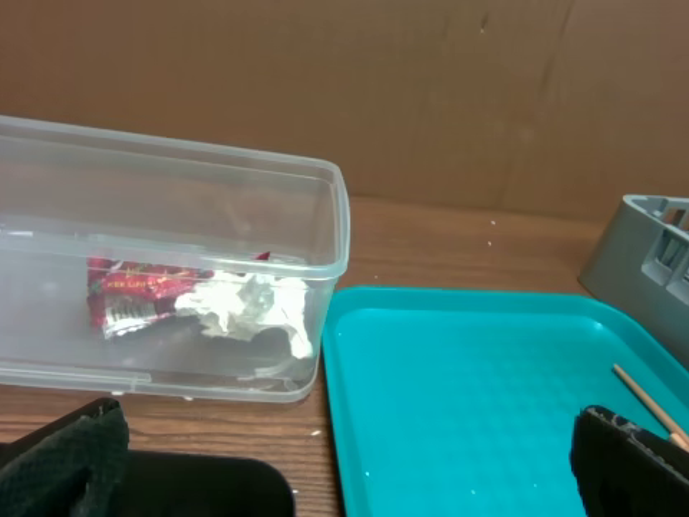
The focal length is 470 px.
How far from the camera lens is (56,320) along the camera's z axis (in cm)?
27.5

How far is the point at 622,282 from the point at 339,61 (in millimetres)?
392

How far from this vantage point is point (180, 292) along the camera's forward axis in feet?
0.877

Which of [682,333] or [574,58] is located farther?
[574,58]

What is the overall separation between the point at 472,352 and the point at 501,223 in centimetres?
29.6

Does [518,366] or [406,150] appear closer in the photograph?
[518,366]

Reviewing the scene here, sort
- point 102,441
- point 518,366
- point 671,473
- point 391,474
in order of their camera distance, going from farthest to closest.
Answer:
point 518,366 → point 391,474 → point 102,441 → point 671,473

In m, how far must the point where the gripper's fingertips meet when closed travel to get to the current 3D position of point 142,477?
0.167

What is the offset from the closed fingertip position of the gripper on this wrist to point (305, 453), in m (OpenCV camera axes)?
(-0.024, 0.081, 0.181)

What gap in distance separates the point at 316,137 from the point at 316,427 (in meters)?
0.385

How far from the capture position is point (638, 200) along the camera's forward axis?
481mm

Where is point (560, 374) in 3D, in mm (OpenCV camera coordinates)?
(176, 94, 374)

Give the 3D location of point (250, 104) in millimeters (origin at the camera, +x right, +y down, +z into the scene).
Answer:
(-111, -182, 553)

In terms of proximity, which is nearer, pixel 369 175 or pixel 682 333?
pixel 682 333

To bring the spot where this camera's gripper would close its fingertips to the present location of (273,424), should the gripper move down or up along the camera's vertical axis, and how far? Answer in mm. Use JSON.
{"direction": "down", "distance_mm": 69}

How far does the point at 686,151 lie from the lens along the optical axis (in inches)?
25.09

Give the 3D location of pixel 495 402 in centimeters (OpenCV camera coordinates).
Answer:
(11.0, 10.5, 33.6)

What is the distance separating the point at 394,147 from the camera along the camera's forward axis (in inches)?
23.45

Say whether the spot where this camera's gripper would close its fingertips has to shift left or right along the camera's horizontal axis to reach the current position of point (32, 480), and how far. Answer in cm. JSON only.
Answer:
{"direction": "left", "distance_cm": 4.7}

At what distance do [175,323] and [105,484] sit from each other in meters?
0.199

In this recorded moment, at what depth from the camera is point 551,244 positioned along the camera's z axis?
59.3 cm

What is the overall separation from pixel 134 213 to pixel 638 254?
0.487 m

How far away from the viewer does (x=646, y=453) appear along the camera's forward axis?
2.84 inches

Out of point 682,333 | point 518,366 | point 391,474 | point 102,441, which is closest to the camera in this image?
point 102,441

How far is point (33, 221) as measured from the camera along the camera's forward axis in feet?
1.362

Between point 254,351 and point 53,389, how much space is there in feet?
0.408

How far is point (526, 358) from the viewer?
0.384 metres
